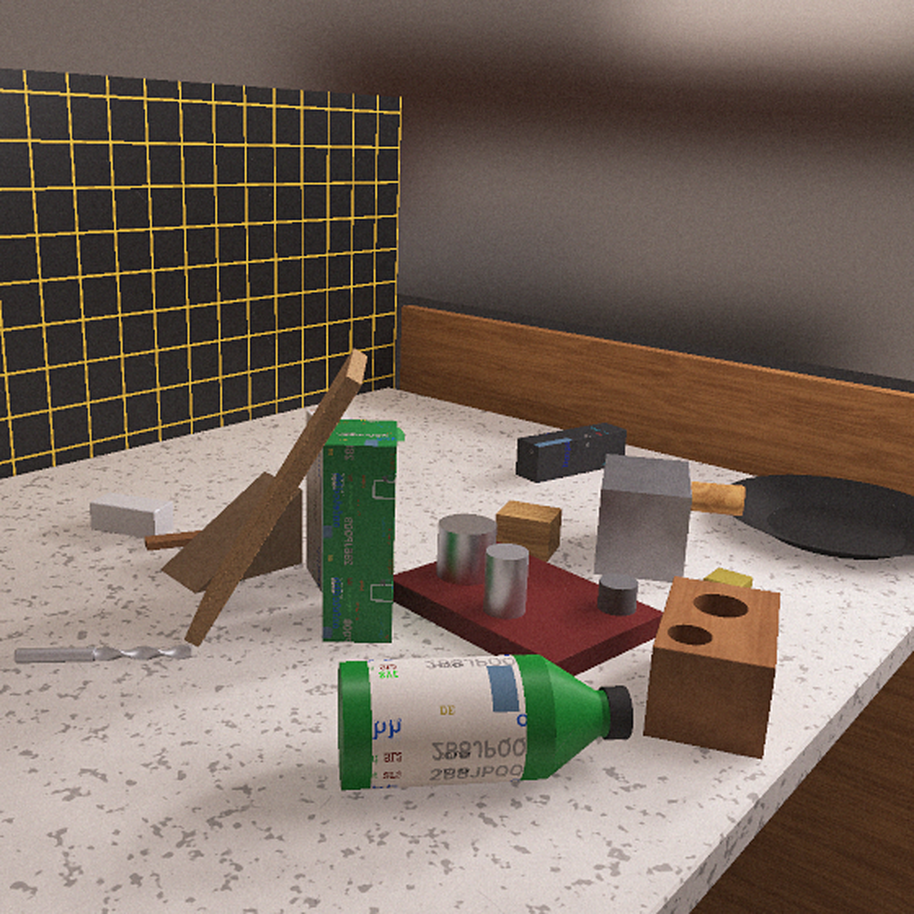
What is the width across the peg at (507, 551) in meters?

0.031

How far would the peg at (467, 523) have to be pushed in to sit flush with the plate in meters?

0.042

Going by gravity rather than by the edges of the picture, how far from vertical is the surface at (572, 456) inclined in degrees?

0

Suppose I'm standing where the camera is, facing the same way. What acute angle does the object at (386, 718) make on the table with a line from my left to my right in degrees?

9

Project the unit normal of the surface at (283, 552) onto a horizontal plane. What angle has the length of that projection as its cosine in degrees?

0

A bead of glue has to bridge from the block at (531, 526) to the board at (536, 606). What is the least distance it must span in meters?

0.016

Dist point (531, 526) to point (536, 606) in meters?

0.133

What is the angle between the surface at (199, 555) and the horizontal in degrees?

33

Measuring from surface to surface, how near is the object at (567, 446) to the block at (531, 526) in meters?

0.158

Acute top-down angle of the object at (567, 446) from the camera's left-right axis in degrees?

37

